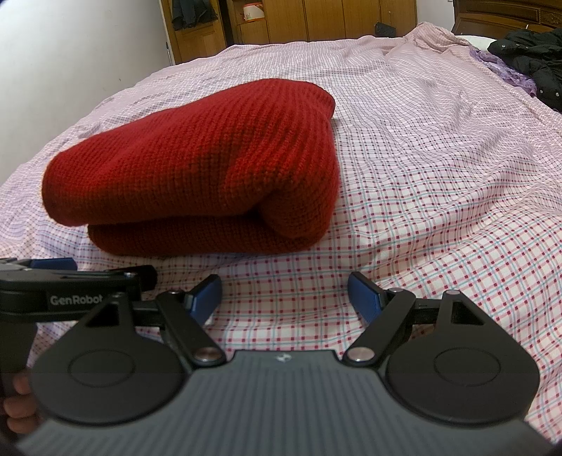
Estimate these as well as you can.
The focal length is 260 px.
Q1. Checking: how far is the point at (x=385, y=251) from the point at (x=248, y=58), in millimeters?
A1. 1032 millimeters

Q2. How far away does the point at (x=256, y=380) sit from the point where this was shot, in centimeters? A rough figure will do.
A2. 5 centimeters

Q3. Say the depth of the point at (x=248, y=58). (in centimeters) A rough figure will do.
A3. 91 centimeters

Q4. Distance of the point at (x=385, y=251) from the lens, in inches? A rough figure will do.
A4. 6 inches

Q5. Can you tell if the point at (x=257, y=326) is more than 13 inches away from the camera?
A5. no

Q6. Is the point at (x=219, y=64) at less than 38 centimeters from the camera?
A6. no

